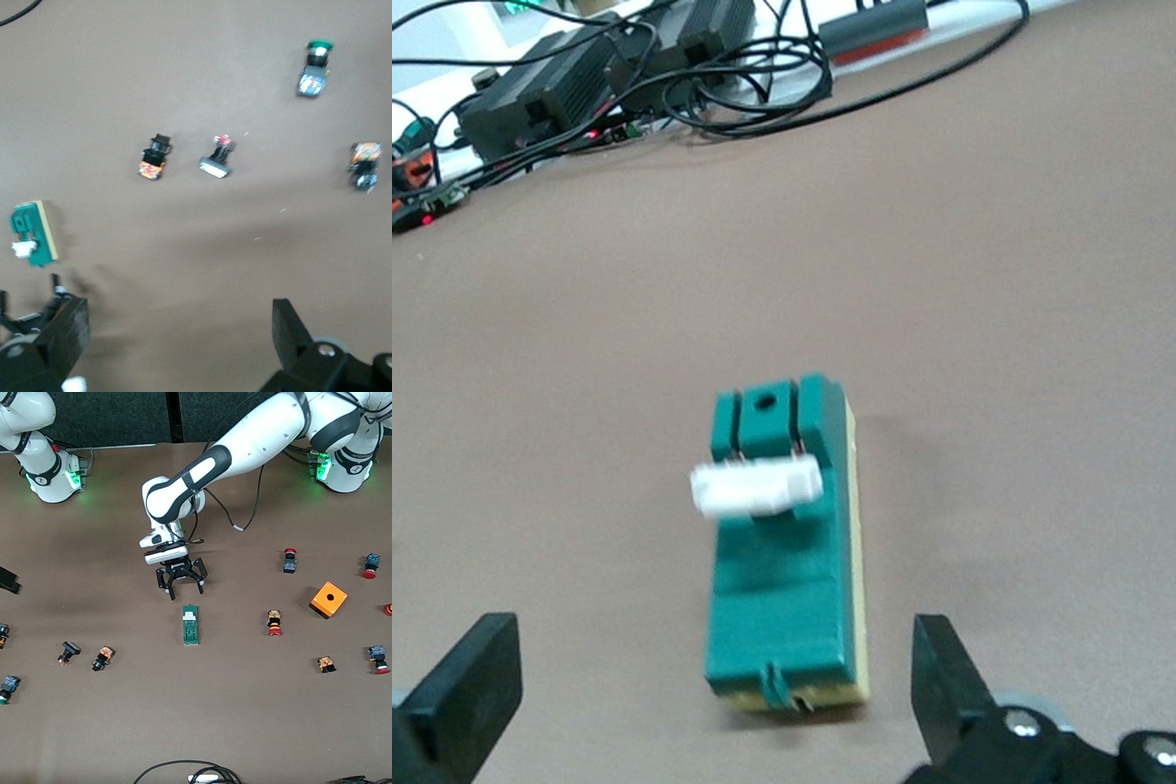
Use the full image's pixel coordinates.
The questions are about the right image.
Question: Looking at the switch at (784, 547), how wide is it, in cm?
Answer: 4.8

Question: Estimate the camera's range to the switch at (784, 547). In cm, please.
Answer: 21.2

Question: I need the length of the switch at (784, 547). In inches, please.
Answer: 4.2

